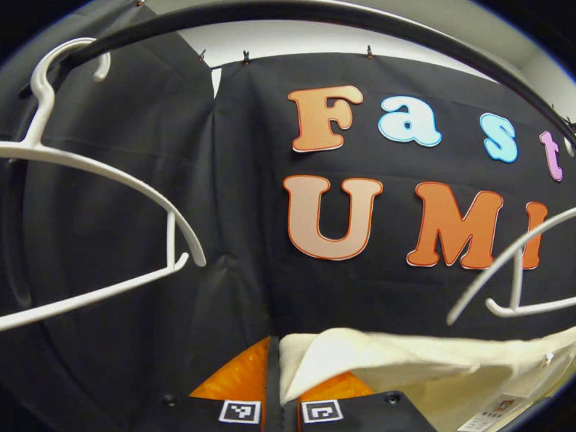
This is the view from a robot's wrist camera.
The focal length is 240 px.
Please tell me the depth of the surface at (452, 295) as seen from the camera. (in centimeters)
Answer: 60.1 centimeters
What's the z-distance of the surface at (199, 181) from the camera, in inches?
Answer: 27.7 inches
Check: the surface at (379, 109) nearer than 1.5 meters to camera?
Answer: yes
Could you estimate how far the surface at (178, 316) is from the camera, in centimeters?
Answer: 55.1 centimeters
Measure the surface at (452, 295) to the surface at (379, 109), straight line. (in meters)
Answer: 0.775 meters
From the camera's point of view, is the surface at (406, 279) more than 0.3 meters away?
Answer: yes
